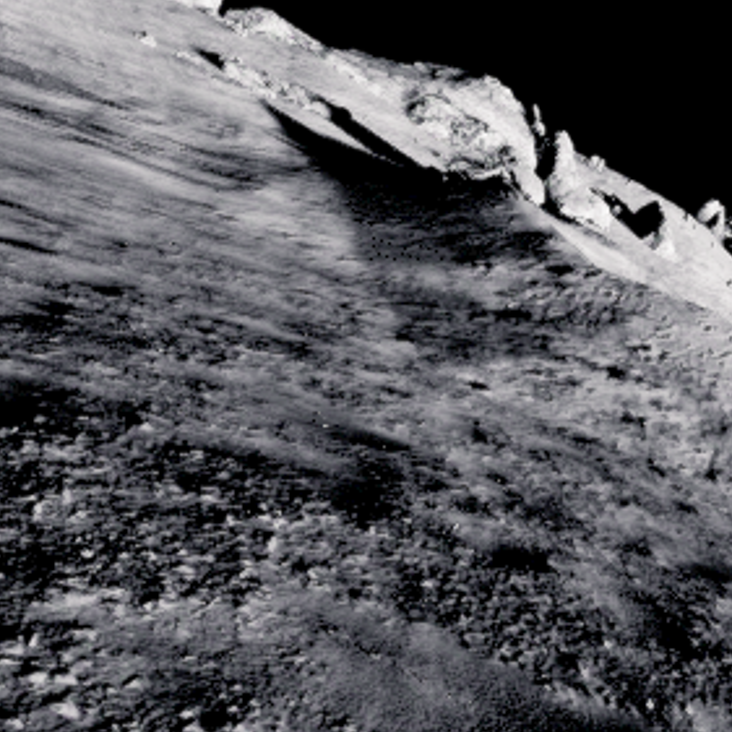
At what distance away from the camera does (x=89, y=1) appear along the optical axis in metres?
36.4

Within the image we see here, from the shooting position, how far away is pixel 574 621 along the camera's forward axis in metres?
4.67

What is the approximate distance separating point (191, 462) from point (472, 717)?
2.14 m

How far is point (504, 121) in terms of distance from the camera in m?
52.7

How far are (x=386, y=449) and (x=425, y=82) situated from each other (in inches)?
1903

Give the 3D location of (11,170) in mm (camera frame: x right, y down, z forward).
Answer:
(-4955, -2751, 11808)

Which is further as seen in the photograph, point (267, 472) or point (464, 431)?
point (464, 431)

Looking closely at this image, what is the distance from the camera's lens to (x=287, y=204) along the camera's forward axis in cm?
2091

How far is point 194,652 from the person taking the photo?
9.06 ft

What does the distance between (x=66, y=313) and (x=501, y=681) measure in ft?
15.5

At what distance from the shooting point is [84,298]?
745 centimetres

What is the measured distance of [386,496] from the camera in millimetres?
5578

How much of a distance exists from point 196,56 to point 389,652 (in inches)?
1486

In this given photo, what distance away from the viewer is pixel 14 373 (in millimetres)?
4813

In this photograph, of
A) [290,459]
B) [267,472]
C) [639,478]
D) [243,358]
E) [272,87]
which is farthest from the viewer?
[272,87]

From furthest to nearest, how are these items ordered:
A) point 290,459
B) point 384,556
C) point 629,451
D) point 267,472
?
point 629,451, point 290,459, point 267,472, point 384,556

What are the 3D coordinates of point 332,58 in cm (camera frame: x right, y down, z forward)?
(-196, -1848, 4984)

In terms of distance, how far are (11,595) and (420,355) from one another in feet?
32.6

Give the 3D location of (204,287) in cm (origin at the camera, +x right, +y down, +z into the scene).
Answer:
(-199, -98, 1038)

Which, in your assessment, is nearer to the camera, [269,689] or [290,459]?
[269,689]

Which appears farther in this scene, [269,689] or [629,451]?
[629,451]

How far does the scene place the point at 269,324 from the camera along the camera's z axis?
9951mm

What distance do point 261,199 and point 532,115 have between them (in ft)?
133
